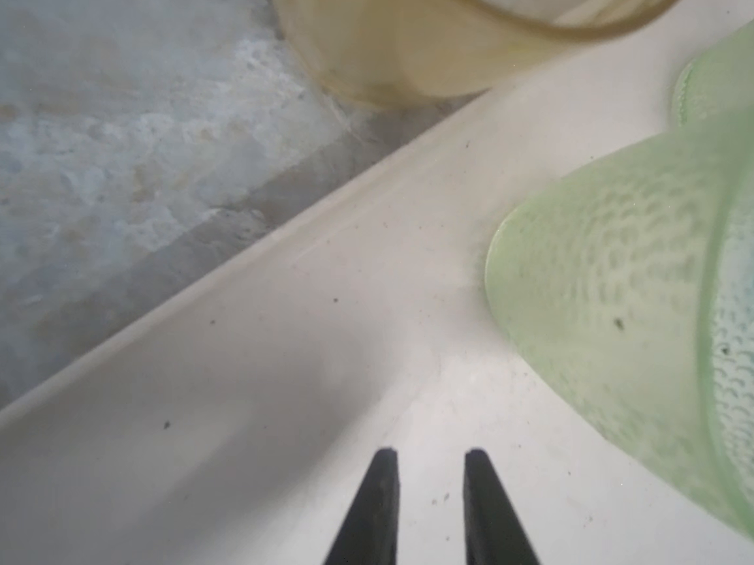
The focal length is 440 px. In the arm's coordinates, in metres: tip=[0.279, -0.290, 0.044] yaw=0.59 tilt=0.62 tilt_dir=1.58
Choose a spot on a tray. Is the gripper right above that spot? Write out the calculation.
Tray: at (164, 478)
Where the gripper would land: (390, 419)
Offset right in the image ≈ -0.055 m
Offset up in the image ≈ -0.004 m
Image right, in the arm's axes = (cos(yaw), sin(yaw)) = (cos(0.59), sin(0.59)) = (0.831, 0.556)
Image up, in the arm's axes = (-sin(yaw), cos(yaw)) = (-0.556, 0.831)
Move = offset right * image right + offset up * image up = -0.055 * (0.831, 0.556) + (-0.004) * (-0.556, 0.831) = (-0.043, -0.034) m
New position = tip + move = (0.279, -0.290) + (-0.043, -0.034) = (0.236, -0.324) m
Length of the move = sqrt((-0.043)^2 + (-0.034)^2) = 0.055 m
Lined up (within 0.02 m)? 0.055 >= 0.02, so no
